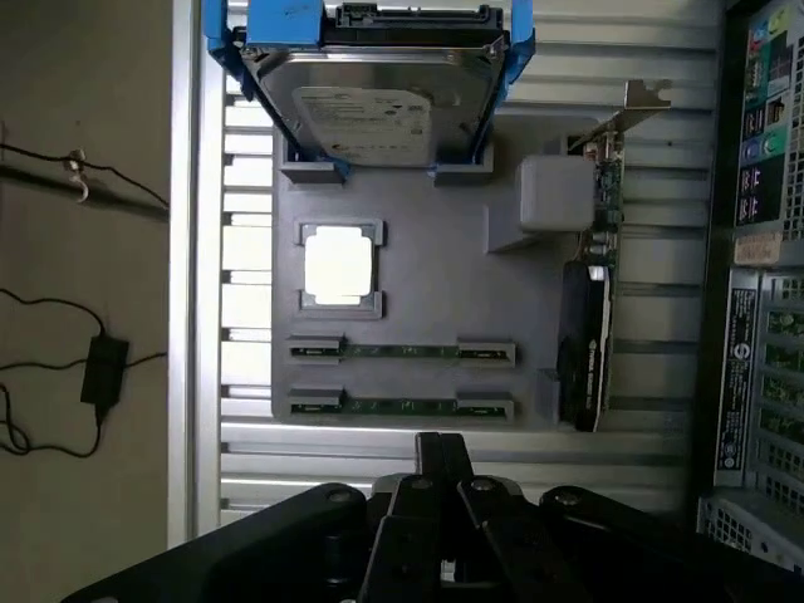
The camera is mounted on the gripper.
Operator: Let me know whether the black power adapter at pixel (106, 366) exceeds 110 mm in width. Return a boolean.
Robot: False
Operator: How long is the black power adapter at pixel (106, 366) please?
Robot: 200 mm.
